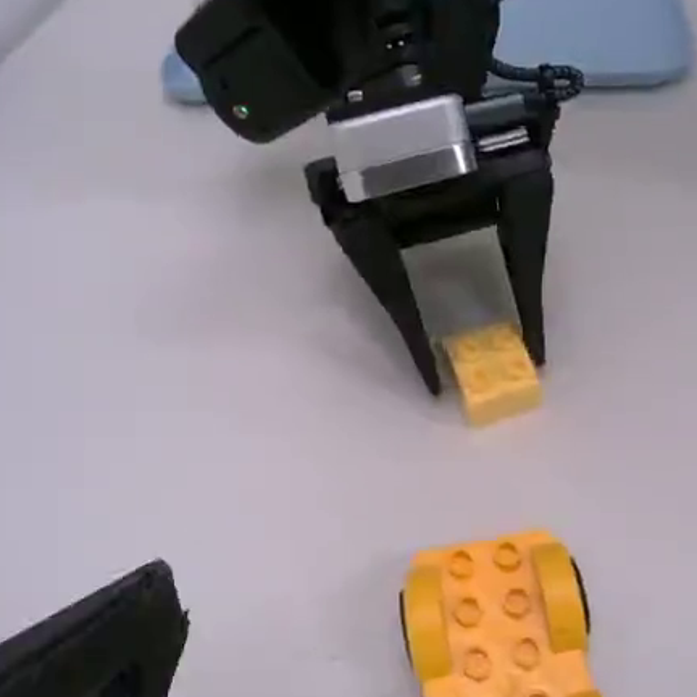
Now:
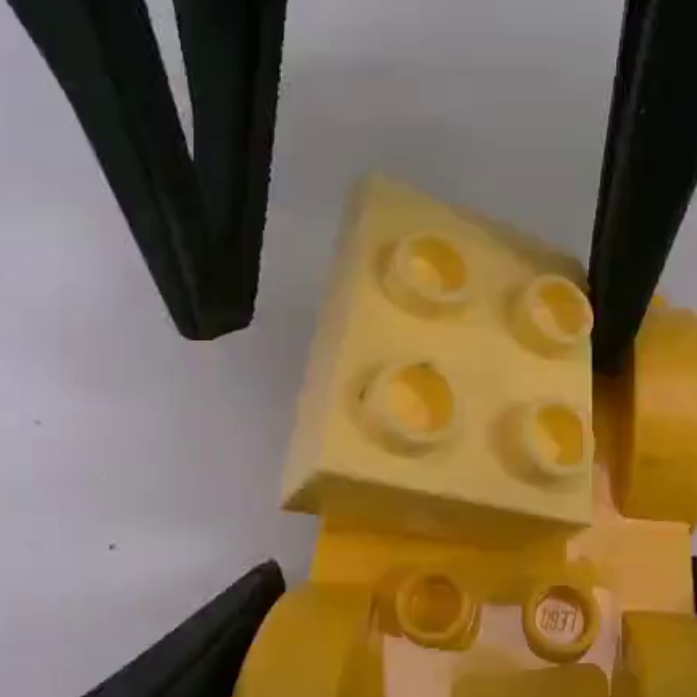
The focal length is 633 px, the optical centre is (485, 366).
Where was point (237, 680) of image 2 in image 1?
on the gripper
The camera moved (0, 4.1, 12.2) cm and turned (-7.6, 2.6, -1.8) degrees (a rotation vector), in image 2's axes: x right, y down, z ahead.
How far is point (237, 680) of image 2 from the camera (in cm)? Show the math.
In image 1: it moves with the camera, so can't triangulate
Estimated depth ≈ 6.1 cm
